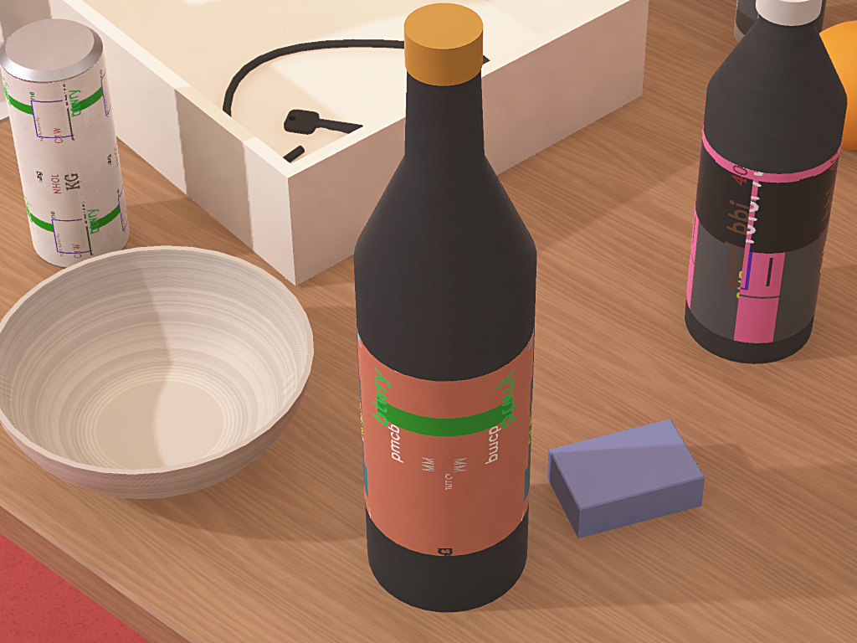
How far off is the can at (65, 140) from the block at (625, 478)? Measure in cm. Digits only.
Answer:
33.7
In this picture, how far from the camera is the bottle at (765, 188)? Measure in cm. Digits only.
Answer:
100.6
Check: the can at (65, 140) nearer than 40 centimetres to camera?
Answer:
No
Pick the farther one: the key at (313, 121) or the block at (625, 478).
Answer:
key
Tell me the distance from the viewpoint to the point at (33, 115). Measure in cm. Digits only.
Answer:
106.9
Can you estimate how far the bottle at (765, 188) is from the point at (259, 508)? Measure in cm. Digits only.
Answer:
28.8
please estimate depth for the point at (707, 484)
Measure in cm. Digits only.
Answer:
102.4
